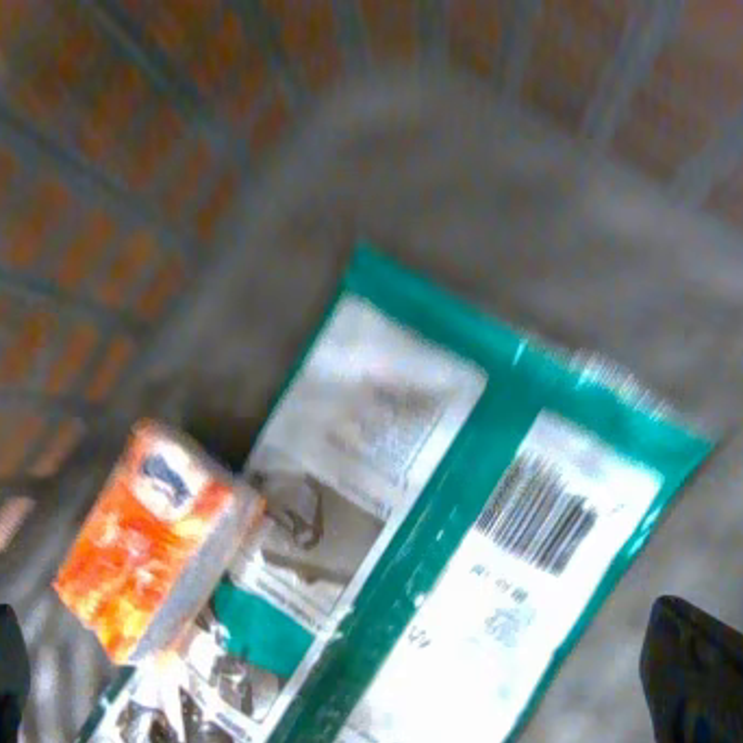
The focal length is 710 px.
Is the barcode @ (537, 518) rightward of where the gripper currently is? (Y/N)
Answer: Y
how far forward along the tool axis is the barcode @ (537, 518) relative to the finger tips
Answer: Along the gripper's pointing direction, the barcode @ (537, 518) lies ahead of the fingertips by 13.2 centimeters.
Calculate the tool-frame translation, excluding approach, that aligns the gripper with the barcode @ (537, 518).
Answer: To center the barcode @ (537, 518) on the tool axis, the gripper moves 7.0 centimeters right and 7.6 centimeters down.
